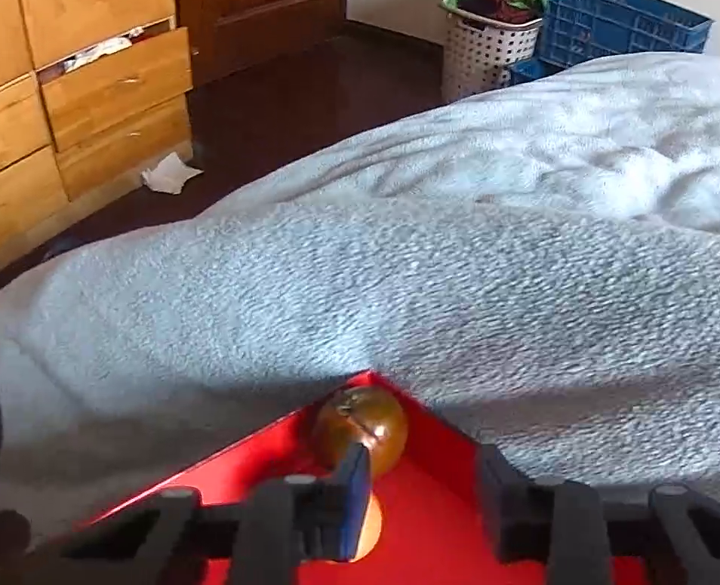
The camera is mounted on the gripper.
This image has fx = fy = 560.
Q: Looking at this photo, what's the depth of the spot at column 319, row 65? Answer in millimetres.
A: I'd say 2168 mm.
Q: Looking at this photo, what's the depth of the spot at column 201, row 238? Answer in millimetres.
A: I'd say 280 mm.
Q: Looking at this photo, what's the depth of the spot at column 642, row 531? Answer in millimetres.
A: I'd say 78 mm.
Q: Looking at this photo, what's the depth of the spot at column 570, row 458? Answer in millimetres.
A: I'd say 200 mm.
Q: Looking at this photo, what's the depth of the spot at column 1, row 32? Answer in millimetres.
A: I'd say 979 mm.
